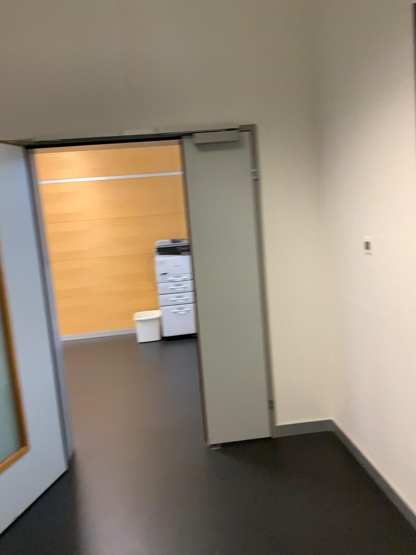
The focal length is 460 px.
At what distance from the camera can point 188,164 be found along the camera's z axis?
2836 mm

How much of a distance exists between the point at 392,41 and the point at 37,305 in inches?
91.5

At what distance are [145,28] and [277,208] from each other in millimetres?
1334

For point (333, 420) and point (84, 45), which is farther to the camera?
point (333, 420)

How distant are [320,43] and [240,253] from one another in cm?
128

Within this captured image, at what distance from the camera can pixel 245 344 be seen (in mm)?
3012

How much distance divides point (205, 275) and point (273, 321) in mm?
541

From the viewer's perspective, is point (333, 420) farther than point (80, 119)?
Yes

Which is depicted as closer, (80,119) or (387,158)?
(387,158)

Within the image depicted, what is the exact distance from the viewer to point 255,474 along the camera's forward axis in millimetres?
2670

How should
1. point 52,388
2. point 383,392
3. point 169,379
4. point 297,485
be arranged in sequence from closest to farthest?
point 383,392 → point 297,485 → point 52,388 → point 169,379

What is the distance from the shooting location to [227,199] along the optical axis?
2889 mm

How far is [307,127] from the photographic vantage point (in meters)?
2.90

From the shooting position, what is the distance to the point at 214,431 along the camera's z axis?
3.03 m

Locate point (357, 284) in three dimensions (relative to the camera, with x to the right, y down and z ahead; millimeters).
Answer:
(775, 65, 2373)

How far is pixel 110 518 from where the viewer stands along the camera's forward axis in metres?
2.38

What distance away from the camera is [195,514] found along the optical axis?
2.36 m

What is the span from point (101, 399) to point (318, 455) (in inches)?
78.3

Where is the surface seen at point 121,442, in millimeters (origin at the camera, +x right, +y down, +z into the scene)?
(-593, 1182, 3189)

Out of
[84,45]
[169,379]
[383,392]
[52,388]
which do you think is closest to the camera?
[383,392]

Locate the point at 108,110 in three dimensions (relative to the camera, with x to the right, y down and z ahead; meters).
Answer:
(-0.59, -0.96, 2.75)

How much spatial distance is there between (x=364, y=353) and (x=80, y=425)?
87.9 inches

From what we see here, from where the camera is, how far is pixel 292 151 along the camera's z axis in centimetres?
292
